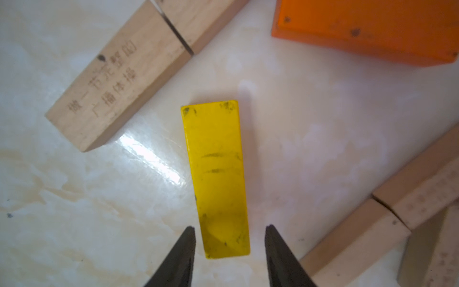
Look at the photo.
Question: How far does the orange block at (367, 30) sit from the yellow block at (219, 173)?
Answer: It comes to 0.095 metres.

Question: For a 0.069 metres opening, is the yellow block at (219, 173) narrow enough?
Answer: Yes

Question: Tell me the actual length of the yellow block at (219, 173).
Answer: Looks like 0.084 metres.

